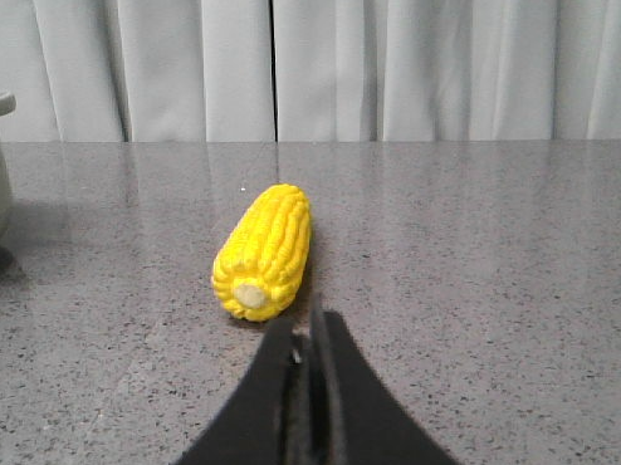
range to the corn at column 265, row 250 (inches) = 14
point column 522, row 334 camera depth (inches) = 14
distance from camera to point column 79, row 93 (inches) = 30
point column 159, row 210 vs point column 558, row 23 nearer camera = point column 159, row 210
depth at point column 596, row 86 (inches) = 29
point column 62, row 368 or point column 602, row 21 in front = point column 62, row 368
